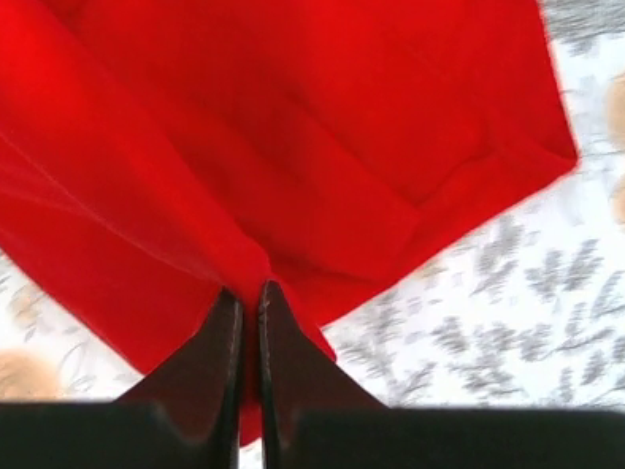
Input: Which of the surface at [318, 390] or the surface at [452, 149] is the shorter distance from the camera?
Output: the surface at [318, 390]
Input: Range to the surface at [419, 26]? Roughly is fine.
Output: roughly 10 inches
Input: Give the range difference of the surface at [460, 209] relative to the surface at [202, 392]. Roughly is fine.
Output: roughly 8 inches
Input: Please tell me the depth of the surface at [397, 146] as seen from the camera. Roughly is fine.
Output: roughly 10 inches
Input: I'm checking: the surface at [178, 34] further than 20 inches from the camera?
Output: no
